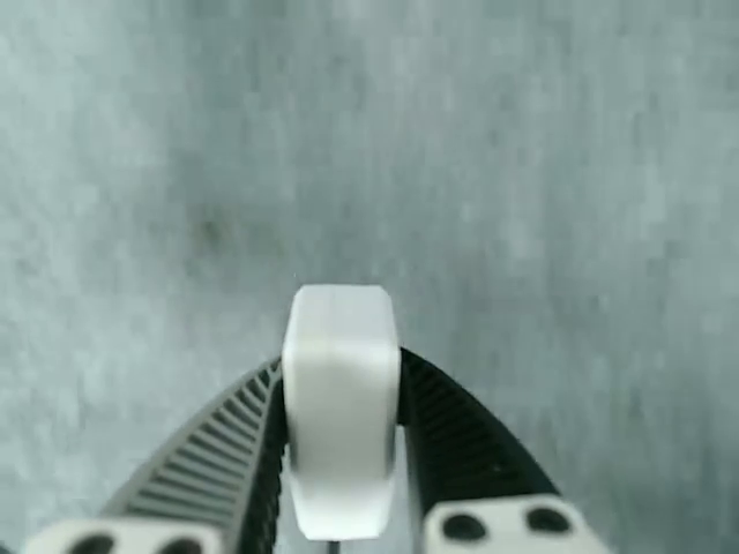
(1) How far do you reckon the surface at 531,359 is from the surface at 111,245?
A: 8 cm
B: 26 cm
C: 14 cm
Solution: C: 14 cm
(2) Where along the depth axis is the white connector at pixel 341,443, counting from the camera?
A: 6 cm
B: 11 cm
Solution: B: 11 cm
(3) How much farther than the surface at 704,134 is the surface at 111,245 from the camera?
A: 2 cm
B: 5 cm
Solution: B: 5 cm
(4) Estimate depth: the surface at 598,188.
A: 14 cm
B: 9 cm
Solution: A: 14 cm
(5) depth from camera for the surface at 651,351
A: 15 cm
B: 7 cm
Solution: A: 15 cm
